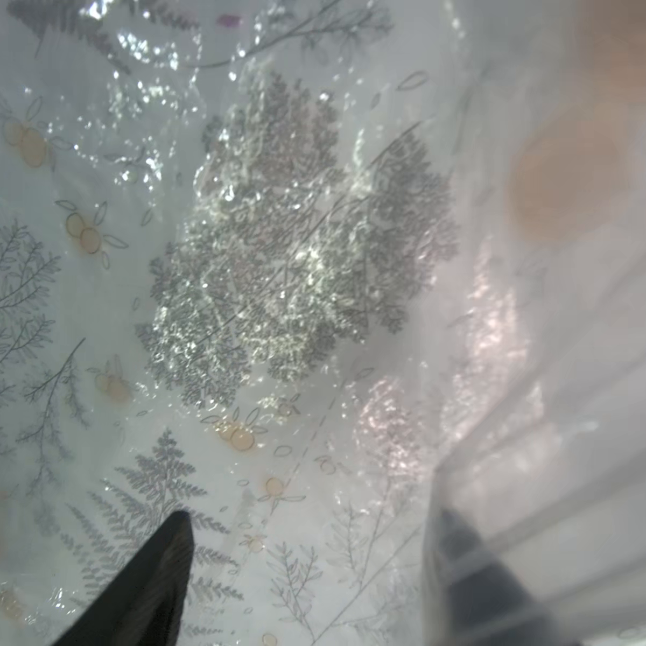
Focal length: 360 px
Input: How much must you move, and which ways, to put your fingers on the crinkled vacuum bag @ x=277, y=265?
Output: To land the fingertips on the crinkled vacuum bag, translate the gripper 1.0 centimetres left, 4.7 centimetres up and 5.9 centimetres forward.
